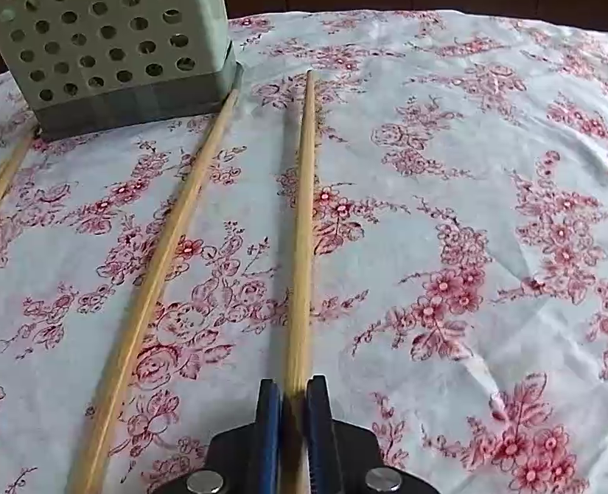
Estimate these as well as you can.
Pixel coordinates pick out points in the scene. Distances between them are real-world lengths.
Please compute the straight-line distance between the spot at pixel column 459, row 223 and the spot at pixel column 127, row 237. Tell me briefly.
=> ~13.4cm
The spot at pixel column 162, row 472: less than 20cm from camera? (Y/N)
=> Y.
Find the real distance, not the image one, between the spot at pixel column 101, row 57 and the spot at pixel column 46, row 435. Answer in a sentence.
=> It's about 18.8cm.
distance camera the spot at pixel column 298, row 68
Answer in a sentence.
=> It's about 26.5cm away.
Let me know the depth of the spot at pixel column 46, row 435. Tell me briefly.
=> Depth: 12.4cm.
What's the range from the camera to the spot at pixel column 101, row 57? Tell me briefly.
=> Depth: 21.2cm.
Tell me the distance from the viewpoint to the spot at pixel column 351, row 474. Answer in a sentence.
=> It's roughly 8.2cm from the lens.
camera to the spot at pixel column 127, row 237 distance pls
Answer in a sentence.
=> The camera is 18.0cm from the spot at pixel column 127, row 237.
